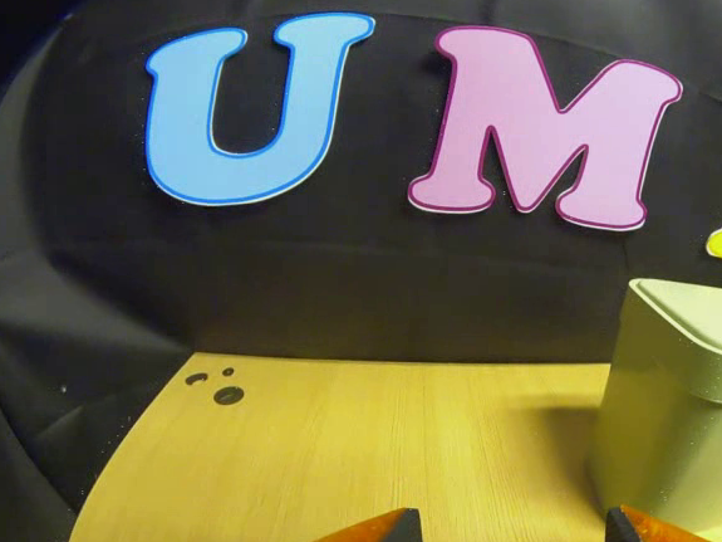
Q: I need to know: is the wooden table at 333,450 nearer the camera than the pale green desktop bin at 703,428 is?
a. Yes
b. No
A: b.
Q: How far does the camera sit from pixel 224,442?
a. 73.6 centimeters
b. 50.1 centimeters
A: b.
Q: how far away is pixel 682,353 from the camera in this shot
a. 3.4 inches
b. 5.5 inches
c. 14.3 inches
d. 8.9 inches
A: d.
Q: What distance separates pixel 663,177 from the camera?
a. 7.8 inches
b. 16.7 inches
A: b.
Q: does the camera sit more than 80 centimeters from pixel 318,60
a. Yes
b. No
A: b.
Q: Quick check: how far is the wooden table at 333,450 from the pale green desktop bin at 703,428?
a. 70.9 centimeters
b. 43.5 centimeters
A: b.
